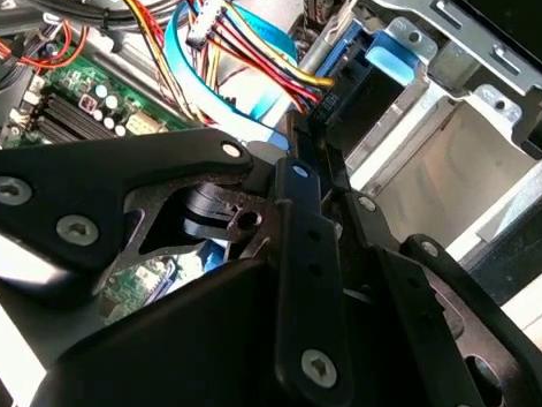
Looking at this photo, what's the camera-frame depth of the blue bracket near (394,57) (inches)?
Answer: 5.4 in
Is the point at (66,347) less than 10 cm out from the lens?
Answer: yes
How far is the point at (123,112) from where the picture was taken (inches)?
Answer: 12.4 in
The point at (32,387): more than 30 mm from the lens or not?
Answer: yes
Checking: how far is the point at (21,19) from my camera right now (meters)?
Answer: 0.258 m
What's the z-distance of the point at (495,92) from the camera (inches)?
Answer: 5.6 in
